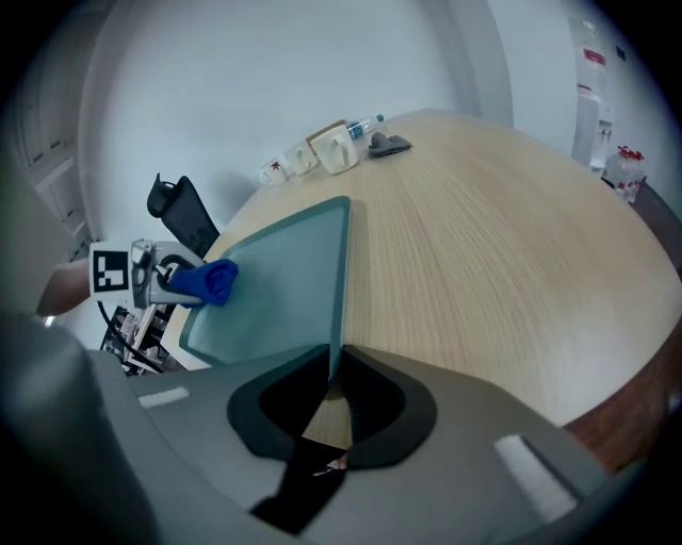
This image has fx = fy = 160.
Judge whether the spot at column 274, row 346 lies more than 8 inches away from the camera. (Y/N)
N
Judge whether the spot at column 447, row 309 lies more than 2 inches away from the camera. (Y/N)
Y
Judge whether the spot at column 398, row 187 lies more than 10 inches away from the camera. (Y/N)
N
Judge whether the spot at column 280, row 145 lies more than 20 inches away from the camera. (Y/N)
Y
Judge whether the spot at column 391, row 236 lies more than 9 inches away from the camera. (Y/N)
N
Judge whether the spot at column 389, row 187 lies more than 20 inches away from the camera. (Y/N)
N
